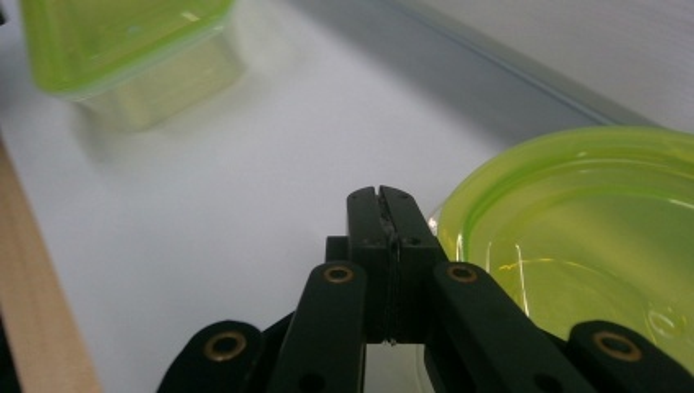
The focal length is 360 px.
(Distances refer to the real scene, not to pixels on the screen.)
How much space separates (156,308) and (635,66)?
252 millimetres

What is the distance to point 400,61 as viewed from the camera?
0.21m

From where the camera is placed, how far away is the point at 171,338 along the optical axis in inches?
6.17

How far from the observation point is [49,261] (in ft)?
0.63

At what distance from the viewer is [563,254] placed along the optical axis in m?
0.14

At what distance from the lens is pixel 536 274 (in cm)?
13.4

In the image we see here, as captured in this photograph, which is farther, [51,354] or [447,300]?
[51,354]

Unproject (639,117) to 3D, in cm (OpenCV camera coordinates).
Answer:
(12.9, -3.5, 15.6)

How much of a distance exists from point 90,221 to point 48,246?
2.4cm

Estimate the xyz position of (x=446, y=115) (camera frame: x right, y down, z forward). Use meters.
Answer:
(0.053, -0.043, 0.190)

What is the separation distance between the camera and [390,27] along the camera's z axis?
0.746 feet

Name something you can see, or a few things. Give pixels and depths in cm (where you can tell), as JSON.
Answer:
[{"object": "dish", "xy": [590, 238], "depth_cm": 13.7}, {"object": "rectangular container", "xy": [115, 41]}]

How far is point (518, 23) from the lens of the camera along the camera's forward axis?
191 mm

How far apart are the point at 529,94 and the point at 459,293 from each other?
0.530 ft

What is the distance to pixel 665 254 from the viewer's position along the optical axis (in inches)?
4.88

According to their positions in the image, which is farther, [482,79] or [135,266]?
[482,79]

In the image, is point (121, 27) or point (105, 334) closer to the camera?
point (105, 334)

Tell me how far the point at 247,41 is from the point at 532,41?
17.5 cm
